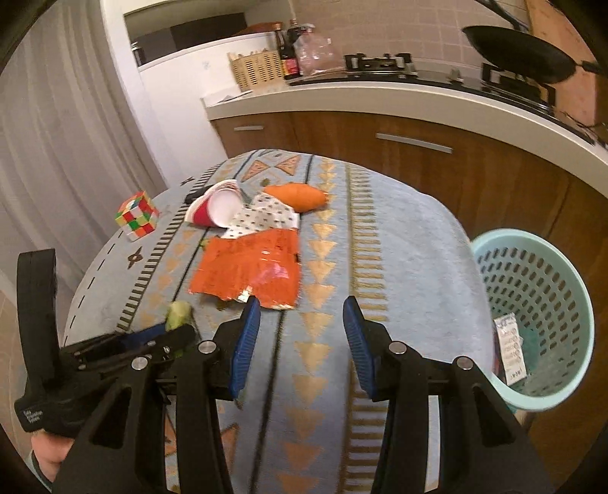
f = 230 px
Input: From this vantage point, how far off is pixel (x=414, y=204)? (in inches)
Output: About 10 inches
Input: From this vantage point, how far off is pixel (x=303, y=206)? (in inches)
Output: About 11 inches
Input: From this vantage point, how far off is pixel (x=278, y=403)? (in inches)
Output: About 6 inches
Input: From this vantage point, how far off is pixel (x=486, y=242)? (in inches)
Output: About 10 inches
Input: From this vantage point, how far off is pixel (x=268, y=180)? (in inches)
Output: About 14 inches
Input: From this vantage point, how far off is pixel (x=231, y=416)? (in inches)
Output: About 6 inches
